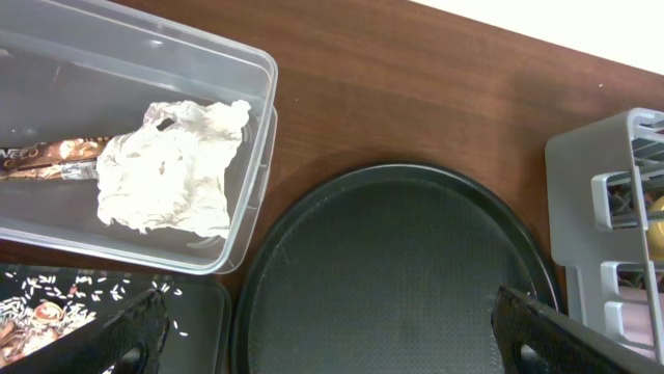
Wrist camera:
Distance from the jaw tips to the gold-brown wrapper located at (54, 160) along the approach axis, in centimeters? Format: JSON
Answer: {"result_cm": 20.4}
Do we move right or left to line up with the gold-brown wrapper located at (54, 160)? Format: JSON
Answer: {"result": "left"}
